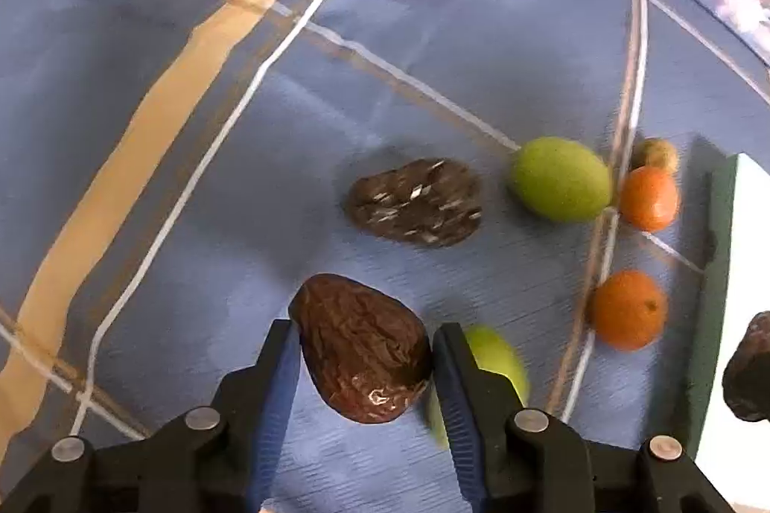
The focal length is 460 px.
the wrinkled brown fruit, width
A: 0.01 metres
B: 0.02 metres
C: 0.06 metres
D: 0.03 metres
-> D: 0.03 metres
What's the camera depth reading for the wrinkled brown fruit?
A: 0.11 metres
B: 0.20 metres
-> A: 0.11 metres
